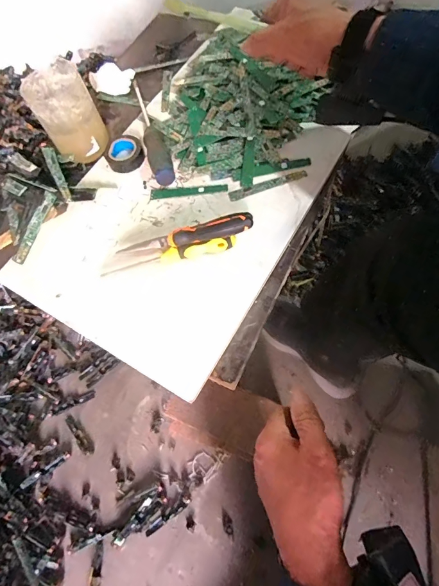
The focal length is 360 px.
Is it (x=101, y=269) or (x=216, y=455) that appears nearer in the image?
(x=101, y=269)

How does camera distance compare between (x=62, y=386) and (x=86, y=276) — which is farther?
(x=62, y=386)

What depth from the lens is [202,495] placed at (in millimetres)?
698

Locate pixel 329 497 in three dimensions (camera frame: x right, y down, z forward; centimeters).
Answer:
(7.6, 14.2, 25.2)

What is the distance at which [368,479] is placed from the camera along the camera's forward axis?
675 millimetres

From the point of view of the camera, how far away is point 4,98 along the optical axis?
1122 mm

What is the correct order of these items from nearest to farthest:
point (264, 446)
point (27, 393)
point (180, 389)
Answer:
point (264, 446) < point (180, 389) < point (27, 393)

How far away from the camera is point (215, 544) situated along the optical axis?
66.1 centimetres

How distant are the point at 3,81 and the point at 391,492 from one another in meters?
1.494

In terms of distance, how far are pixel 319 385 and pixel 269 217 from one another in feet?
1.490

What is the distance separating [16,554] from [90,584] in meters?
0.145

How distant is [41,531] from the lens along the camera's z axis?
2.251 feet

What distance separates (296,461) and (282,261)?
218 mm

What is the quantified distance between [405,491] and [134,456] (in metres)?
0.520

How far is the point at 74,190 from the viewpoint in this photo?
47.3 cm

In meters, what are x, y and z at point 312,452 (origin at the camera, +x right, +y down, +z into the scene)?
(0.071, 0.120, 0.276)

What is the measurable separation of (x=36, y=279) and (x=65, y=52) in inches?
40.19

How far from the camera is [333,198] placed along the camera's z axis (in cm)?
88.8

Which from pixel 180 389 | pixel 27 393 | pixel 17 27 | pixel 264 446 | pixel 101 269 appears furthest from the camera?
pixel 17 27

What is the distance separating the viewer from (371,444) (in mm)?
698

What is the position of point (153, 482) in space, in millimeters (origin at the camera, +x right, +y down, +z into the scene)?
(-129, 371, 715)

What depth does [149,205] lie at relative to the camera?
0.457 meters

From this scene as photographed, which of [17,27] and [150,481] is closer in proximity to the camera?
[150,481]
